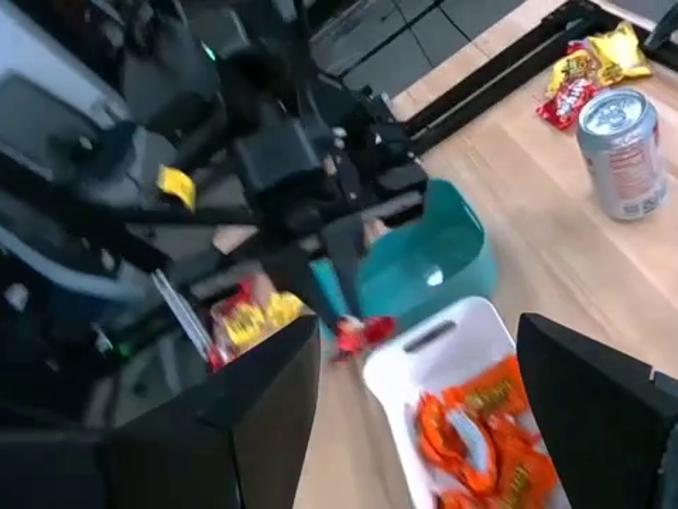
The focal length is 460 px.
**Question:** on the wrist cam picture how far up or down is the white tray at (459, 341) from where the fingers aim
(Unit: centimeters)
**Answer:** The vertical component of the white tray's offset from the gripper axis, in the wrist image, is 18.3 centimeters down.

**Question:** Shift needed to aim at the silver can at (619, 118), excluding any forward motion (centimeters)?
**Answer:** Depth aside, aligning with the silver can needs a move of 19.0 centimeters to the right and 2.9 centimeters up.

**Question:** Where's the white tray relative to the claw, left or right?
**Answer:** To center on the white tray, the arm must translate right.

**Question:** How far away along the pointing direction is the silver can from the gripper fingertips (centimeters)?
**Answer:** For the fingertips to be even with the silver can, the arm must advance 30.8 centimeters.

**Question:** What distance is the white tray from the camera at (centimeters)?
**Answer:** Seen from the camera, the white tray lies at a depth of 45.2 centimeters.

